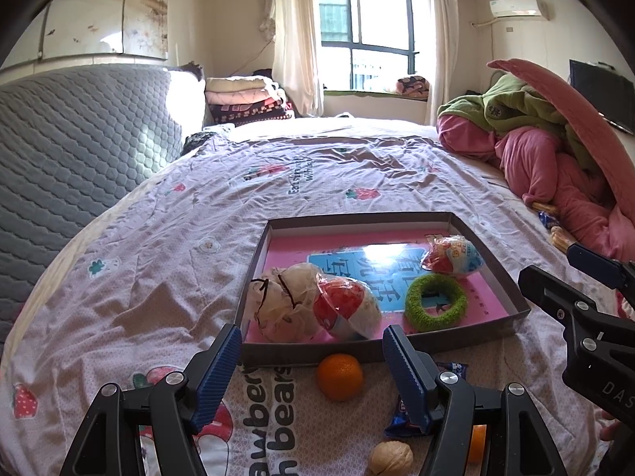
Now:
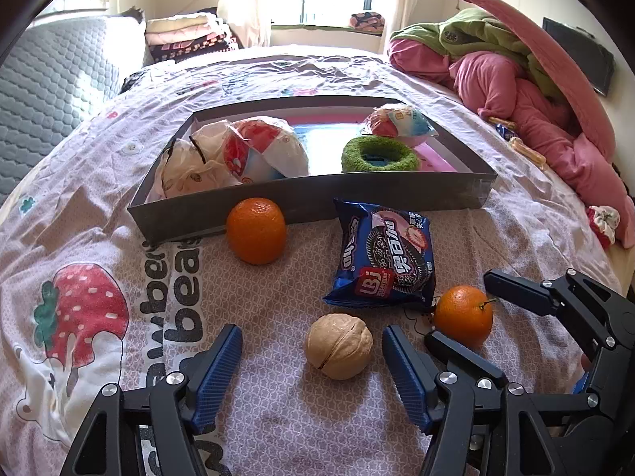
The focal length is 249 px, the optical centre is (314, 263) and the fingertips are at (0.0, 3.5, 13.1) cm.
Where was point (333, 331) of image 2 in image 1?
[389, 455]
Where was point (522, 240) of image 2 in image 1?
[542, 365]
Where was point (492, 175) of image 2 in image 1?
[526, 312]
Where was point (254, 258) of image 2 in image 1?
[338, 398]
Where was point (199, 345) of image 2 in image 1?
[291, 452]
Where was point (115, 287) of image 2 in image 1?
[220, 403]
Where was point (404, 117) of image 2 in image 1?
[459, 255]
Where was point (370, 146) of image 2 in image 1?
[429, 285]
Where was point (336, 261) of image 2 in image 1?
[395, 400]
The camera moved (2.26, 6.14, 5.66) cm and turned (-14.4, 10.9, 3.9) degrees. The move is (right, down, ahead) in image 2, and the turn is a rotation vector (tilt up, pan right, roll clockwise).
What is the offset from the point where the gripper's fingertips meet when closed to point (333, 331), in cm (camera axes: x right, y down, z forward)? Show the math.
Match in image 1: (389, 455)
Lens distortion: too large to triangulate
Estimated depth ≈ 10.4 cm
Right of the camera = (x − centre x) × depth / focal length = (333 − 314) × 10.4 / 249 = 0.8 cm
Down from the camera = (y − centre y) × depth / focal length = (331 − 263) × 10.4 / 249 = 2.8 cm
Offset = (right, down, depth) − fingertips = (0.8, 2.8, 10.4) − (0.0, 3.5, 13.1) = (0.8, -0.7, -2.7) cm
Would closing now pinch that exact spot? maybe
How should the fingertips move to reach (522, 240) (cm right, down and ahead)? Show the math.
Match in image 1: (542, 365)
Lens distortion: too large to triangulate
Estimated depth ≈ 15.4 cm
Right of the camera ≈ 17.5 cm
Down from the camera ≈ -1.9 cm
Offset = (right, down, depth) − fingertips = (17.5, -1.9, 15.4) − (0.0, 3.5, 13.1) = (17.5, -5.4, 2.3) cm
Would closing now pinch that exact spot? no
